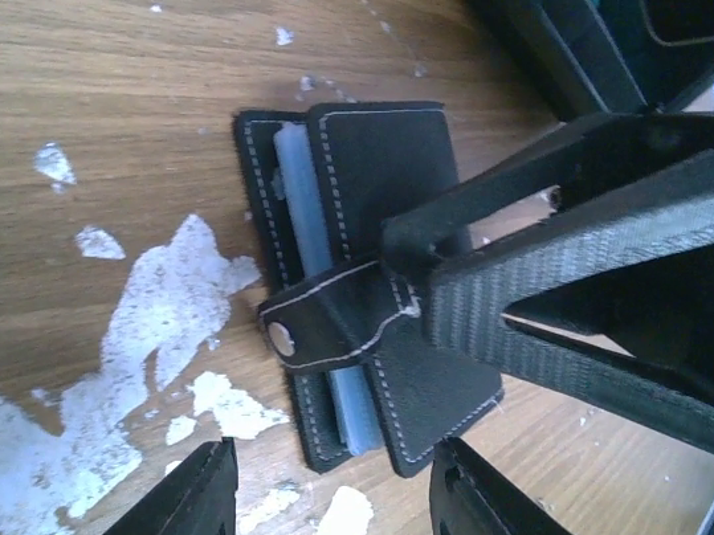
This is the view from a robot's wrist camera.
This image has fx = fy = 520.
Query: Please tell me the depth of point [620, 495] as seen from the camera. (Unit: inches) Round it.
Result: 12 in.
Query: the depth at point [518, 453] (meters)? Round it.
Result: 0.22 m.
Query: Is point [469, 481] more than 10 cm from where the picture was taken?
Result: No.
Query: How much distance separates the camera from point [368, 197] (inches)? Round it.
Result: 6 in.
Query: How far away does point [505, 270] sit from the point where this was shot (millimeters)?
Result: 98 mm.
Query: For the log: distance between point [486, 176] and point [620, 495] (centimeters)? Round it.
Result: 24 cm.
